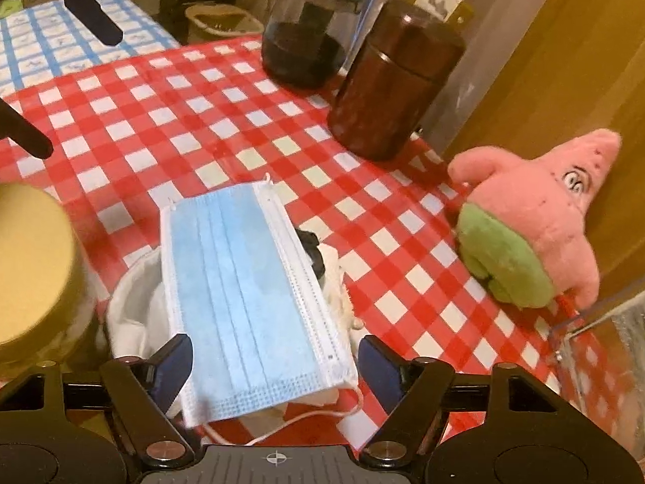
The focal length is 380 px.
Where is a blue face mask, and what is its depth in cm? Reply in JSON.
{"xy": [241, 286], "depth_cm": 20.6}
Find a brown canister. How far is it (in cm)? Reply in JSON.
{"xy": [406, 58], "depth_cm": 35.5}
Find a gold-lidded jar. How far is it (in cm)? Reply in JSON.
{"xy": [3, 288], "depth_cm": 11.5}
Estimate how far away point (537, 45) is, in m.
0.33
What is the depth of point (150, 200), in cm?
32.1
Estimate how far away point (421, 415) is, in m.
0.07
